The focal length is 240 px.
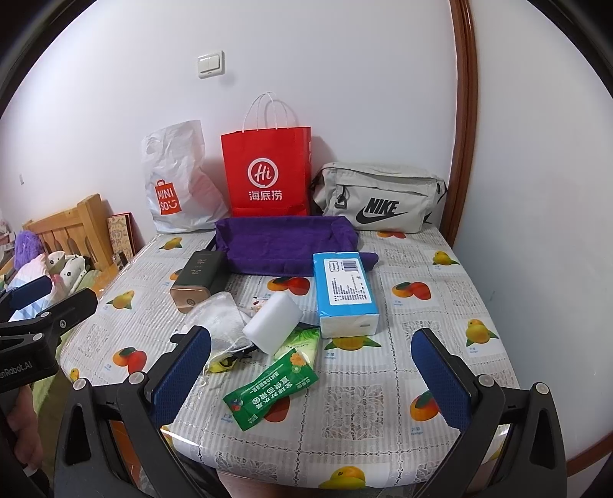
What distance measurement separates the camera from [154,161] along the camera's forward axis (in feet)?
1.610

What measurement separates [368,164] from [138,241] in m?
1.003

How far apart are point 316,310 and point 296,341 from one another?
0.092m

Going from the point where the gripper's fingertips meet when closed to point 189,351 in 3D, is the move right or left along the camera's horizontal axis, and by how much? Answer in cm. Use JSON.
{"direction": "left", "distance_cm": 5.2}

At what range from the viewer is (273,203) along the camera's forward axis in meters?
0.638

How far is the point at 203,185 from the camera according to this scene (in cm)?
58.4

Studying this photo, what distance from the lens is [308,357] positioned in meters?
0.298

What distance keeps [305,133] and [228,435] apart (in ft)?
2.124

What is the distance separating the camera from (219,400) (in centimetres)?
26.2

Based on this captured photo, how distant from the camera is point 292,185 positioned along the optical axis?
604 mm

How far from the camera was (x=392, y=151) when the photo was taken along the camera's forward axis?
65.2 centimetres

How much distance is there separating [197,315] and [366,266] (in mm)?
340

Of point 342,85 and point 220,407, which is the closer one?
point 220,407

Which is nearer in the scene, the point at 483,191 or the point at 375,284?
the point at 375,284

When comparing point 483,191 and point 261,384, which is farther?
point 483,191

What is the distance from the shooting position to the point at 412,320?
0.378 meters

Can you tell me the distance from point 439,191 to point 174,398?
815 millimetres

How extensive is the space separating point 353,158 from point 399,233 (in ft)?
0.886

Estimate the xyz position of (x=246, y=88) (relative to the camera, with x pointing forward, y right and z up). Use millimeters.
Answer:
(554, -198, 519)

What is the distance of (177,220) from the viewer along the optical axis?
595 mm

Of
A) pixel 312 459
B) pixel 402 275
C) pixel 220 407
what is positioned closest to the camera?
pixel 312 459

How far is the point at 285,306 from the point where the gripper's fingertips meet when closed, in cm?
19.7

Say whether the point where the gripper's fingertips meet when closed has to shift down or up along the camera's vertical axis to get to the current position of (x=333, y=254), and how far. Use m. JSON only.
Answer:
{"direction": "up", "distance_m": 0.047}

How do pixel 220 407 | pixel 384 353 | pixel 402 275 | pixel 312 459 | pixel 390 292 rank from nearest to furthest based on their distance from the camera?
pixel 312 459 → pixel 220 407 → pixel 384 353 → pixel 390 292 → pixel 402 275

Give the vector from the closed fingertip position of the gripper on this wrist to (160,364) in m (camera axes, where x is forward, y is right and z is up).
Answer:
(-0.059, -0.059, -0.003)

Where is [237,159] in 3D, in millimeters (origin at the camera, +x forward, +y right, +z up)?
(572, -200, 274)

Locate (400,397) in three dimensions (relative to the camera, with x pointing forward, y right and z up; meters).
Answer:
(0.265, 0.121, -0.184)
